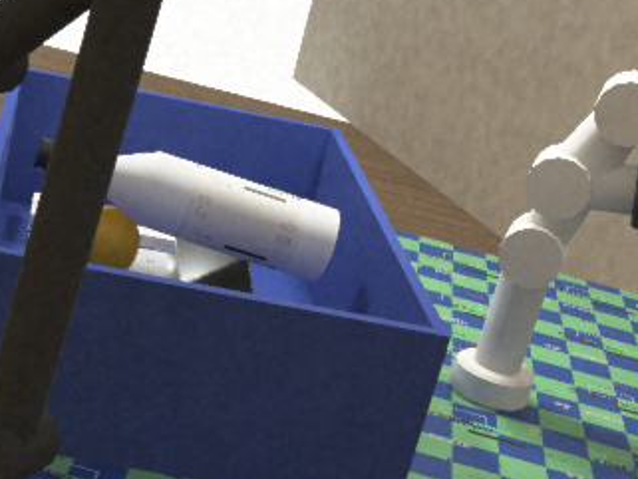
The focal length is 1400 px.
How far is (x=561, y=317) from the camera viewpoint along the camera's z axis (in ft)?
5.910

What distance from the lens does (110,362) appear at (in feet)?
3.704

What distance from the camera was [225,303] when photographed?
1.124m

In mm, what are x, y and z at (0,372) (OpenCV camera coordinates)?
(-210, 89, 910)

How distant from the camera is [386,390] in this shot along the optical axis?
117.1 centimetres

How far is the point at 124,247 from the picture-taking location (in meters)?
1.360

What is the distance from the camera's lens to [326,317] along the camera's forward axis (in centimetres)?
114.0

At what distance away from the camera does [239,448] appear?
1172mm

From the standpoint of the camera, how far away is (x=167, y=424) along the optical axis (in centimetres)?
115.6

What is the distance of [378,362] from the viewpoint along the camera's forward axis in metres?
1.161

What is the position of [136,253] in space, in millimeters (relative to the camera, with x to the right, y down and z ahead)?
(-181, 14, 1379)
